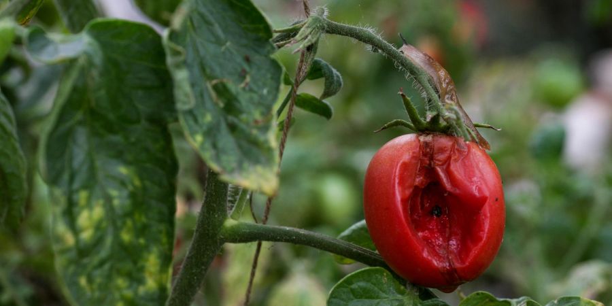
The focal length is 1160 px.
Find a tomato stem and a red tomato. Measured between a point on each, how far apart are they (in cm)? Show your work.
Tomato stem: pixel (298, 238), depth ≈ 46.9 cm
Red tomato: pixel (434, 209), depth ≈ 47.5 cm
Gap across the image ≈ 5.7 cm
Depth gap = 47.5 - 46.9 = 0.6 cm
Distance = √(gap across the image² + depth gap²) = √(5.7² + 0.6²) = 5.7 cm
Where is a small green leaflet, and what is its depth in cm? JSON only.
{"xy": [355, 239], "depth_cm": 51.8}
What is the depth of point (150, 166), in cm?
41.3
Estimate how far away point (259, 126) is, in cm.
41.0
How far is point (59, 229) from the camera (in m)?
0.40
